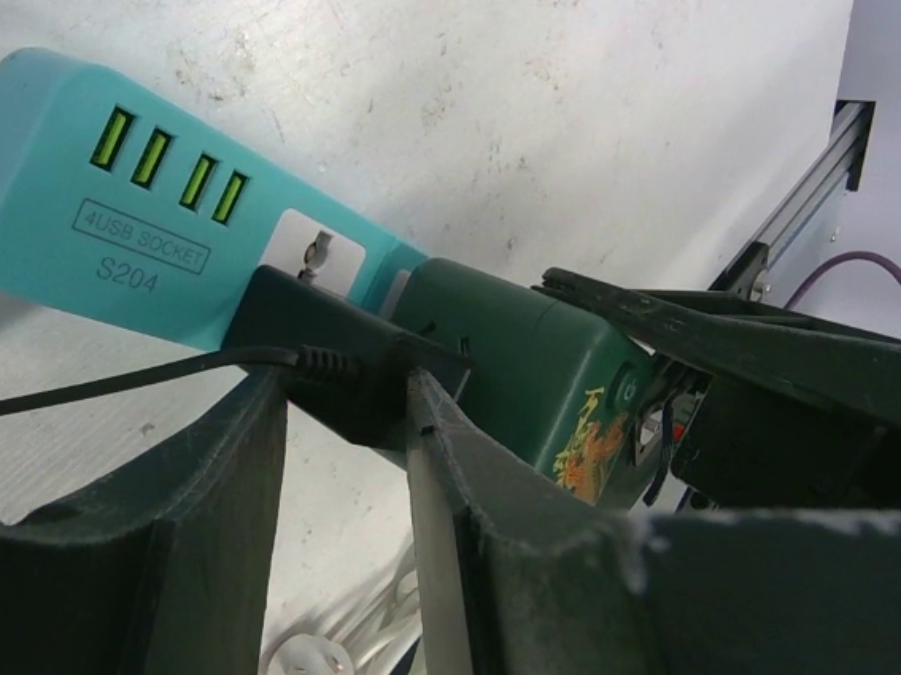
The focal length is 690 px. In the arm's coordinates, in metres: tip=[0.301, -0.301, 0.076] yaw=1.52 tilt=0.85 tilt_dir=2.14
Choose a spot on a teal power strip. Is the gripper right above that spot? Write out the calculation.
Teal power strip: at (115, 213)
Going straight down, the gripper lands at: (338, 378)
Error right in the picture ≈ -0.030 m
Error up in the picture ≈ 0.036 m
Picture right, in the arm's axes = (cos(yaw), sin(yaw)) = (cos(1.52), sin(1.52)) = (0.051, 0.999)
Picture up, in the arm's axes = (-sin(yaw), cos(yaw)) = (-0.999, 0.051)
Move = error right × picture right + error up × picture up = -0.030 × (0.051, 0.999) + 0.036 × (-0.999, 0.051) = (-0.037, -0.028) m
Goal = tip + move = (0.301, -0.301) + (-0.037, -0.028) = (0.264, -0.329) m
Length of the move = √((-0.037)² + (-0.028)²) = 0.046 m
Lined up (within 0.02 m)? 0.046 ≥ 0.02, so no
